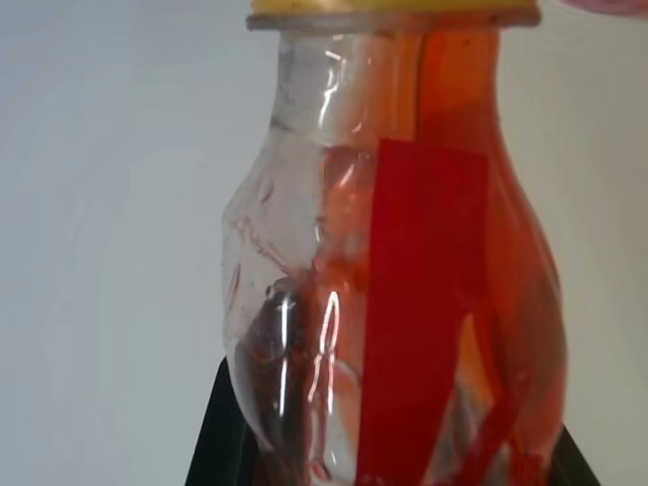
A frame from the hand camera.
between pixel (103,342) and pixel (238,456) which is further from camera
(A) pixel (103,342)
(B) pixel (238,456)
(A) pixel (103,342)
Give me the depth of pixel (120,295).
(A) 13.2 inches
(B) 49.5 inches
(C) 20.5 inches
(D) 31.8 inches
(A) 13.2 inches
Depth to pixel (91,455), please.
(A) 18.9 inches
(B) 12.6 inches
(B) 12.6 inches
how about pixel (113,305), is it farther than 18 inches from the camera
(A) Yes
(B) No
(B) No
